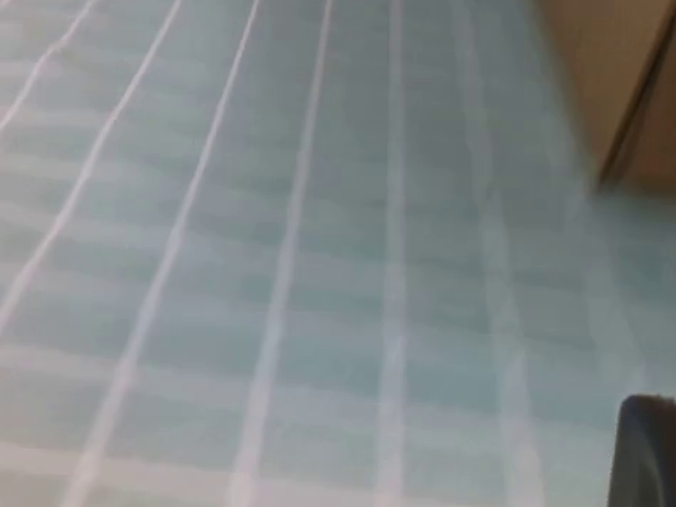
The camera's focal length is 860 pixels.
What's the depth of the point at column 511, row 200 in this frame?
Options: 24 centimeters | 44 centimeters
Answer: 44 centimeters
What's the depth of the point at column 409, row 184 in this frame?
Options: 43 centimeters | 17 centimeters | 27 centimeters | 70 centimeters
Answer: 43 centimeters
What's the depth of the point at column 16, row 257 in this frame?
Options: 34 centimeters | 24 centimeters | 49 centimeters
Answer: 34 centimeters
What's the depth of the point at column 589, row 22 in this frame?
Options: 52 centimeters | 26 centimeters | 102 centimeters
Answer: 52 centimeters
